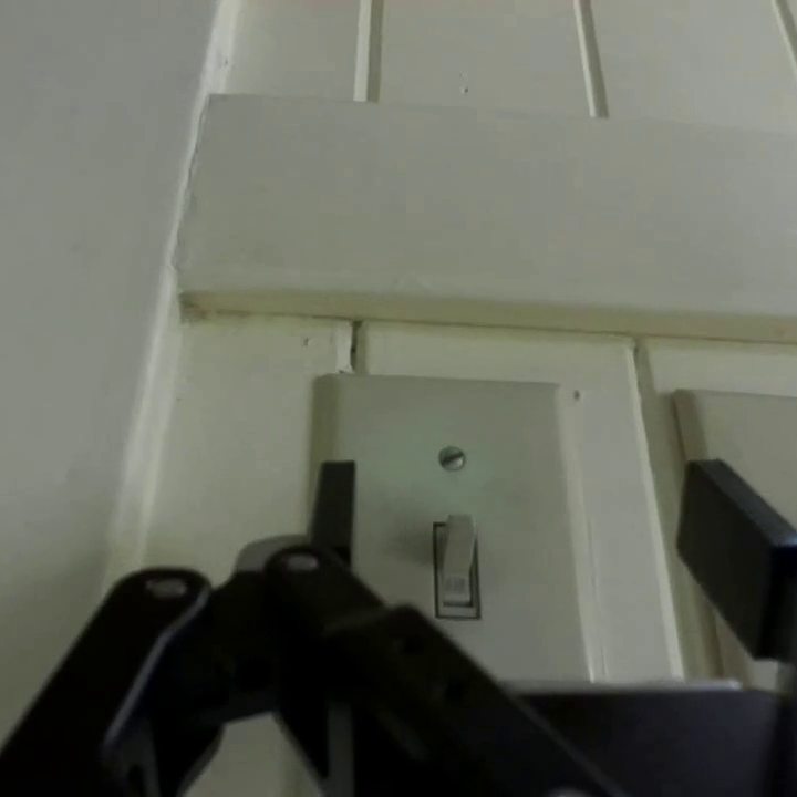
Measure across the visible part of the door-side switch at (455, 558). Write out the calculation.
True size ≈ 2.5 cm
Opposite edges: (454, 515), (457, 620)
Apparent size = √((457 − 454)² + (620 − 515)²) = 105 px
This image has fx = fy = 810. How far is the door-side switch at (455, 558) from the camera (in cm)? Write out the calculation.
Distance from the camera = focal length × true size ÷ apparent size = 810 × 2.5 ÷ 105 = 19.3 cm
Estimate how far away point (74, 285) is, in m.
0.212
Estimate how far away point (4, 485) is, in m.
0.183
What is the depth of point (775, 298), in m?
0.230
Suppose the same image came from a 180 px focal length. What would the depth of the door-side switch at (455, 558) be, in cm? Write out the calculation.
Distance from the camera = focal length × true size ÷ apparent size = 180 × 2.5 ÷ 105 = 4.3 cm
